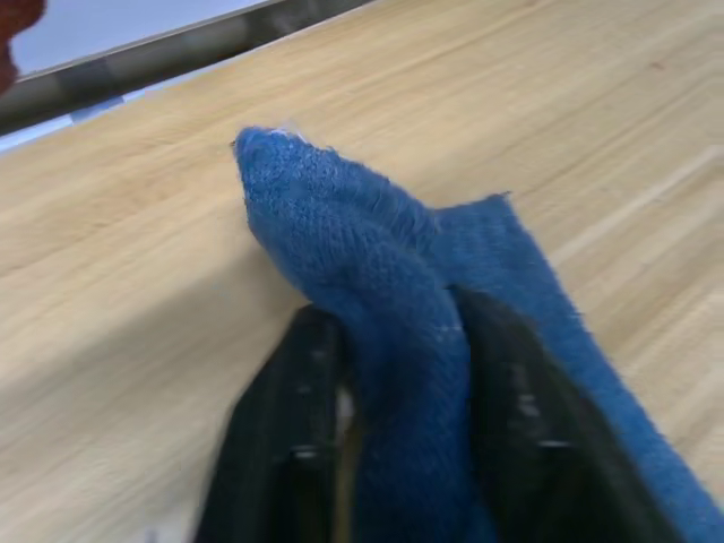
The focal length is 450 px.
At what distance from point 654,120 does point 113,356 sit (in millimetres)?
182

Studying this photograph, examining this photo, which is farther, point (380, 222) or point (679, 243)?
point (679, 243)

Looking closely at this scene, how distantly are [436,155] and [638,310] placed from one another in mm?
73

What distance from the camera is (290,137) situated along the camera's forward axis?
0.308 ft

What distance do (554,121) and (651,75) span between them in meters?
0.05

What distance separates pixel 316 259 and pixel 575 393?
1.93 inches

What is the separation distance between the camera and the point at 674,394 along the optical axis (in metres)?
0.11

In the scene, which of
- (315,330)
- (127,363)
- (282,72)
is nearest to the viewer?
(315,330)

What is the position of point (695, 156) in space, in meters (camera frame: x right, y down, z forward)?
(0.111, -0.037, 0.145)

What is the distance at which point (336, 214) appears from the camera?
0.288 feet

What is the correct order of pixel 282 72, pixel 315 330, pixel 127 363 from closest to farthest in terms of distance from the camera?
pixel 315 330 < pixel 127 363 < pixel 282 72

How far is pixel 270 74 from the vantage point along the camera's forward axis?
0.497 ft

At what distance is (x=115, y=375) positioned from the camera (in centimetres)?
10.5

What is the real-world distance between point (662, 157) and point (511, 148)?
0.05 metres

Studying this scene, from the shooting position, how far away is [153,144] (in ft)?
0.44

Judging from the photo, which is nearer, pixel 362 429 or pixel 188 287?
pixel 362 429

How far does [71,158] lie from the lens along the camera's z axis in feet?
0.42

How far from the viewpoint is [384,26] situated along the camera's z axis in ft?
0.55

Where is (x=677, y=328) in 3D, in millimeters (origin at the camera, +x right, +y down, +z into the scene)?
(84, 16, 116)

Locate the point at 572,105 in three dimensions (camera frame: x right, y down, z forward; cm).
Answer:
(7.4, -5.6, 15.3)

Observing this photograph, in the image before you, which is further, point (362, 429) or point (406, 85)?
point (406, 85)

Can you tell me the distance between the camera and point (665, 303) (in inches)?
4.68

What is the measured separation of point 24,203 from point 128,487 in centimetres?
8.3
